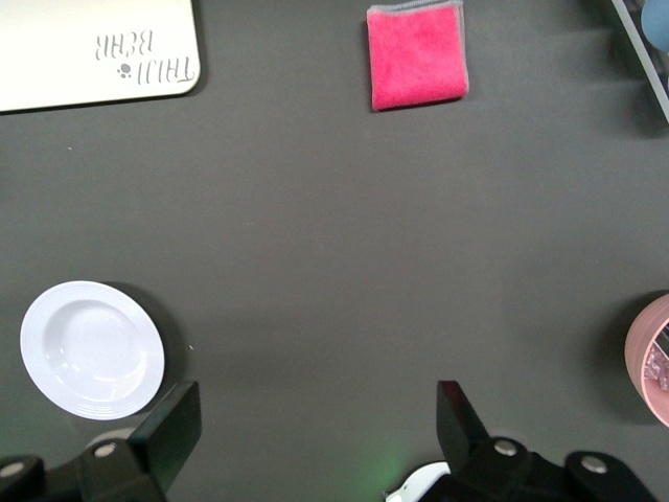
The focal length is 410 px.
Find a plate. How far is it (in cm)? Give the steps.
Position in the image: (92, 348)
Edge pixels: (38, 296), (146, 404)
Size in the image = √((146 − 38)² + (404 − 296)²) = 153 px
Physical size ≈ 22.4 cm
Distance from the camera = focal length × physical size ÷ size in the image = 410 × 22.4 ÷ 153 = 60.0 cm
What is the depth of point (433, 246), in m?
0.56
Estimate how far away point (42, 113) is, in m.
0.57
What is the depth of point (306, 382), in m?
0.62
